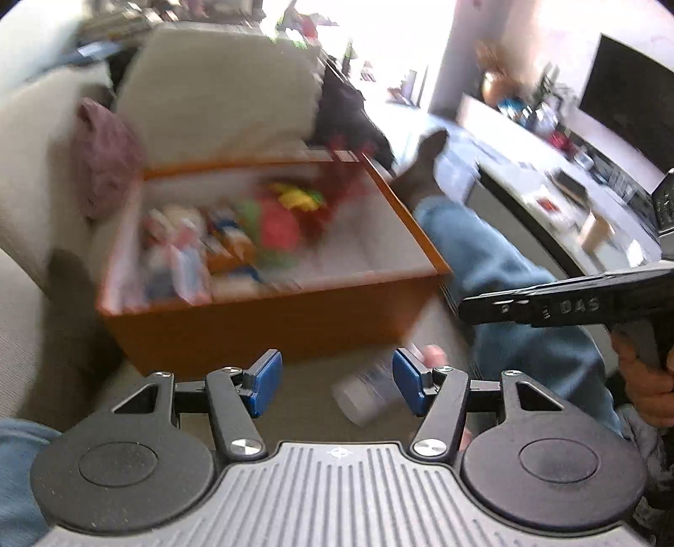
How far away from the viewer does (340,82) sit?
0.679 metres

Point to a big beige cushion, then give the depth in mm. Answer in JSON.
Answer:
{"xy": [219, 84], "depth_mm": 478}

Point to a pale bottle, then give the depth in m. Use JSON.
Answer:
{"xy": [367, 396], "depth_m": 0.276}

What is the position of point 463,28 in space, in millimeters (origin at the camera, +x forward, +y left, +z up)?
(1817, -1032, 2117)

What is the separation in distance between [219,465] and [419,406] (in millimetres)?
70

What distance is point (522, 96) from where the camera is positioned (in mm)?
1896

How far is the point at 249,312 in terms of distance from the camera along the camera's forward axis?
8.69 inches

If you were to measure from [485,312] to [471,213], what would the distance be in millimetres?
331

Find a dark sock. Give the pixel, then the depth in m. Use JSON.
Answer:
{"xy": [426, 164], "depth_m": 0.595}

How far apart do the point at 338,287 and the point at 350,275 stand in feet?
0.543

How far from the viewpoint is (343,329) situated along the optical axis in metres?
0.284

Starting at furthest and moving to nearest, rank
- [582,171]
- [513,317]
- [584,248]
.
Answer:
1. [582,171]
2. [584,248]
3. [513,317]

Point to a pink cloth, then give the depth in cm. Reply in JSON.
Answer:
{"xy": [105, 156], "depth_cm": 37.6}

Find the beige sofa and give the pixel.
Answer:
(25, 328)

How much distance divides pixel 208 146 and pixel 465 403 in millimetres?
547

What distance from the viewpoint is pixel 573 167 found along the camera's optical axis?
61.55 inches

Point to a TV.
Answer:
(632, 110)

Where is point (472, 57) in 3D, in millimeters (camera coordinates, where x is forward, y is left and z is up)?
(2018, -1147, 1946)

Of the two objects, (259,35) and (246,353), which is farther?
(259,35)

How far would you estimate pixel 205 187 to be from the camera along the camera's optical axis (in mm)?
343

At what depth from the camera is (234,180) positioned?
1.158 feet

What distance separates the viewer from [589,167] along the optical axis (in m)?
1.554

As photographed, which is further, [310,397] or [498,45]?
[498,45]
